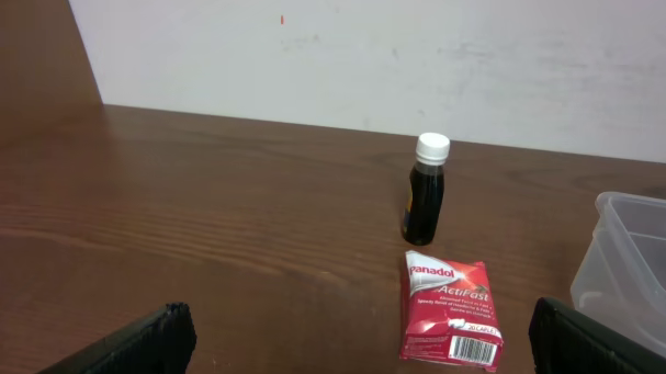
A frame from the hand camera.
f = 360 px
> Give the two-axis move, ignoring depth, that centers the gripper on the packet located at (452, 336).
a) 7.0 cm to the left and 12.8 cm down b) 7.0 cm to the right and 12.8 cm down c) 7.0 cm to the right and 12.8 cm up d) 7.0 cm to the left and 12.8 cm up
b
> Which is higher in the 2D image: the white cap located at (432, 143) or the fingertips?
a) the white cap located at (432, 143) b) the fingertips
a
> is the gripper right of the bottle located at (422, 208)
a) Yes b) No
b
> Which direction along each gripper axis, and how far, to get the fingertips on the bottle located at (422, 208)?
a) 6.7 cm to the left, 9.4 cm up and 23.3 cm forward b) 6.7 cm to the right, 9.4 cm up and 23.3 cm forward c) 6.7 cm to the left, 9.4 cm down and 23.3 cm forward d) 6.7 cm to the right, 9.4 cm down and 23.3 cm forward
d
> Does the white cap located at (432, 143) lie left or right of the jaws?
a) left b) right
b
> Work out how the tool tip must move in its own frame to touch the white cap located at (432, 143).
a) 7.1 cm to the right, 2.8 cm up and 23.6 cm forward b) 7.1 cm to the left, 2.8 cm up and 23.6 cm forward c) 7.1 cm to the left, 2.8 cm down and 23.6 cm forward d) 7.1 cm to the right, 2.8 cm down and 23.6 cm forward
d
